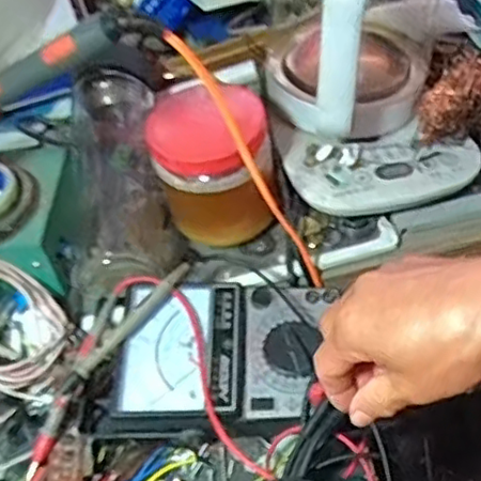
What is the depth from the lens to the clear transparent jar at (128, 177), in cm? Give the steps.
Opposite edges: (93, 68), (90, 313)
Physical span across the view ≈ 20.2 cm
Apparent span = √((93 - 90)² + (313 - 68)²) = 245 px
Focal length ≈ 680 px
Depth = focal length × physical span / apparent span = 680 × 20.2 / 245 = 56.1 cm
